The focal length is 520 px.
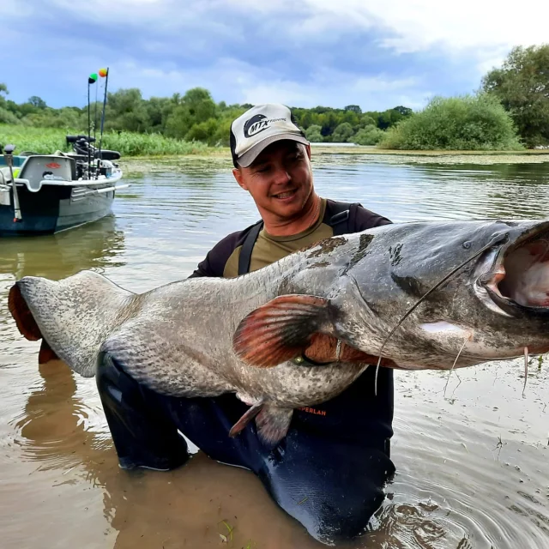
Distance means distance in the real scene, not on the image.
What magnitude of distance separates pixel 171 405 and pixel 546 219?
203 cm

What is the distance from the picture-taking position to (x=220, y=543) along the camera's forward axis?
2.32 m

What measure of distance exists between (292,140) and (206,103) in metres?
66.5

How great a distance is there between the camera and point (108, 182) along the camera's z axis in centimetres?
1032

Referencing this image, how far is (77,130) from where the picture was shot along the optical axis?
4228 cm

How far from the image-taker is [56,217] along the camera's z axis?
8883 mm

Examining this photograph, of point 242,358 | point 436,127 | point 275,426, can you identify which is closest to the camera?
point 242,358

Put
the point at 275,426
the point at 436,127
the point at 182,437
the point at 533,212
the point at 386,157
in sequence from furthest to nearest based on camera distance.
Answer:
the point at 436,127 > the point at 386,157 > the point at 533,212 > the point at 182,437 > the point at 275,426

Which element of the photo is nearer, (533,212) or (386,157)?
(533,212)

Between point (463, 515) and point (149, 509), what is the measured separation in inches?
59.2

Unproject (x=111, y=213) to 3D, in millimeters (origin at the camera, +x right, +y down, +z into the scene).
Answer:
(-3717, -1395, 11891)

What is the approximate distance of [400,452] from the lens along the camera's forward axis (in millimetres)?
2971

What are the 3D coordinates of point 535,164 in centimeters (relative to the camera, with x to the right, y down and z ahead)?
(1497, -632, 2995)

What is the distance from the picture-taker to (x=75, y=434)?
3213 millimetres

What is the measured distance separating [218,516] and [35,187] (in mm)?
7966

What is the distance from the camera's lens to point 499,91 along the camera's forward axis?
59.1 metres

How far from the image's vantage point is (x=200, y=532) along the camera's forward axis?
239 cm

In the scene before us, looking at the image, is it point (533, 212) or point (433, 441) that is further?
point (533, 212)

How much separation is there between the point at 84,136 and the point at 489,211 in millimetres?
8993

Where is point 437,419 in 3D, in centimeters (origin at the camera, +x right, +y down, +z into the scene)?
(102, 91, 328)

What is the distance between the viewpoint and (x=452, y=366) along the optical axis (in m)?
1.77

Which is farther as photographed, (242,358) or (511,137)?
(511,137)

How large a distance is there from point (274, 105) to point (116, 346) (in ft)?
5.25
